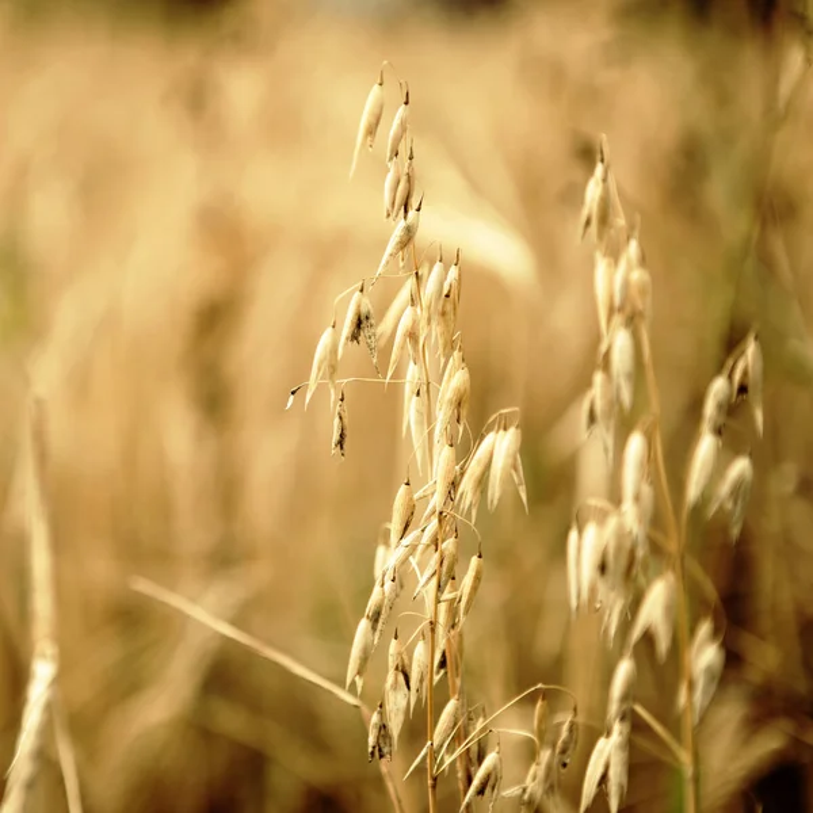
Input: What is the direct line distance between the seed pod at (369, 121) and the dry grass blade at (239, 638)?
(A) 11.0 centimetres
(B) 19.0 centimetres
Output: A
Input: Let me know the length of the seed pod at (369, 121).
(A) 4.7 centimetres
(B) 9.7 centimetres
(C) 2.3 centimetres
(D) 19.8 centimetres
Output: C
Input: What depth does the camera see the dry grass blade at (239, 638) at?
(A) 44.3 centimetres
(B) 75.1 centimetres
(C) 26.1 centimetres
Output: C
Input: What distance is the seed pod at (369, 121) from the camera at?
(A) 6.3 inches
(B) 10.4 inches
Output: B
